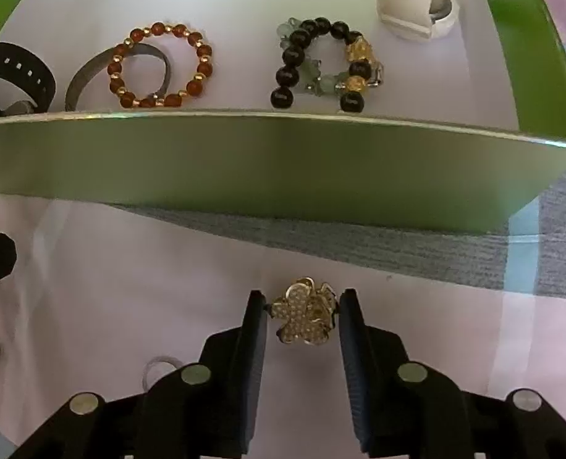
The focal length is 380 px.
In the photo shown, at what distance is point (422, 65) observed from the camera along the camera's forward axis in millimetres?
156

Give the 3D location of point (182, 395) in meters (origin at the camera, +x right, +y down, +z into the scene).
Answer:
(-0.022, 0.036, 0.074)

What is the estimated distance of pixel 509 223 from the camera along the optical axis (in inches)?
5.23

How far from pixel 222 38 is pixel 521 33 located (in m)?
0.138

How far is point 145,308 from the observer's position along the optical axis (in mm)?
139

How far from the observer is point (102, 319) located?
140 mm

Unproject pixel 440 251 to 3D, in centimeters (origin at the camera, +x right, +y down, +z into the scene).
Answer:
(5.8, 0.9, 13.3)

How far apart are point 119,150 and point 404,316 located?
4.26 inches

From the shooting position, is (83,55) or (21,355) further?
(83,55)

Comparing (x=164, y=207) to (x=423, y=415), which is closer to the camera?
(x=423, y=415)

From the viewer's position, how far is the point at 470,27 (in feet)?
0.486

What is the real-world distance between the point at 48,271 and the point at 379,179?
145 millimetres

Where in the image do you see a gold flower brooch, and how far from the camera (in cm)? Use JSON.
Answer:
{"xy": [304, 311], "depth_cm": 12.2}

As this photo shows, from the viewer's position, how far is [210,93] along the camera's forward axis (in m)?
0.163

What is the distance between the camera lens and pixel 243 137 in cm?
8.7

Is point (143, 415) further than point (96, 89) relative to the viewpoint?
No

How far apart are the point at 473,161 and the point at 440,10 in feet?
0.378

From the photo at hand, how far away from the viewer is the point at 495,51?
0.403 ft
